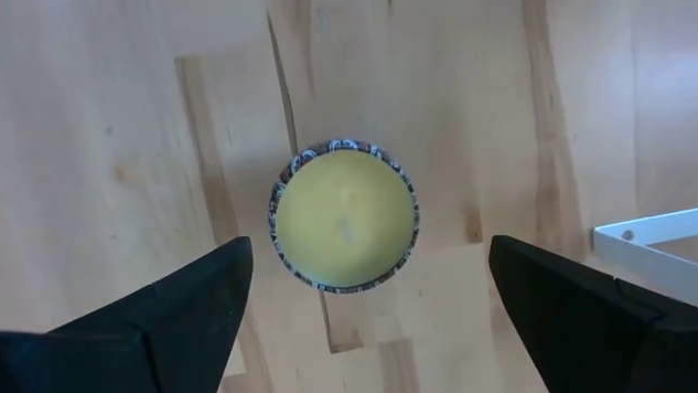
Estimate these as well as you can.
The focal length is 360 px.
(1) depth from camera for the spot at x=190, y=282
I need it in cm.
Solution: 7.5 centimeters
(2) How far away does the spot at x=587, y=174 sit from the point where this was shot, in cm?
Solution: 18.8 centimeters
(3) How far off is the spot at x=190, y=282 from the spot at x=251, y=59, in cm?
Solution: 11.7 centimeters
(4) Is the spot at x=555, y=288 more than 4 centimeters from where the picture was taken? Reply YES or NO.
Solution: YES
(5) The spot at x=287, y=24 from the spot at x=555, y=288, distance, in cm?
Solution: 14.6 centimeters
(6) Would you say the spot at x=287, y=24 lies more than 30 centimeters from where the camera is? Reply YES or NO.
Solution: NO
